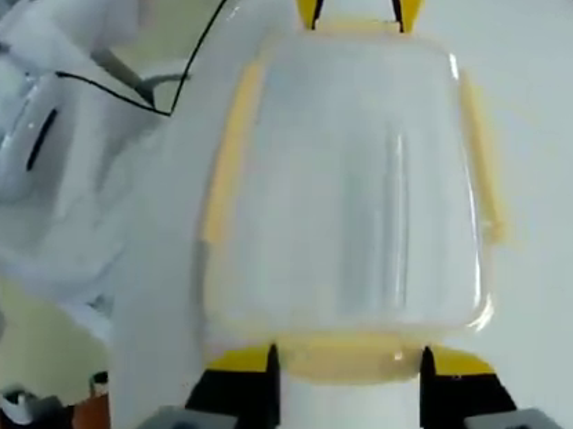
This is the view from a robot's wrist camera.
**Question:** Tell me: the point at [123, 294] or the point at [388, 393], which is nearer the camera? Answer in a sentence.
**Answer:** The point at [388, 393] is nearer.

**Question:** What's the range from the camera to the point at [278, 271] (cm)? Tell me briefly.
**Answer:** 20.9 centimetres from the camera.

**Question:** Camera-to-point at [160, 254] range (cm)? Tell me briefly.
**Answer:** About 23.0 centimetres from the camera.

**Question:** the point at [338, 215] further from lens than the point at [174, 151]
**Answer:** no

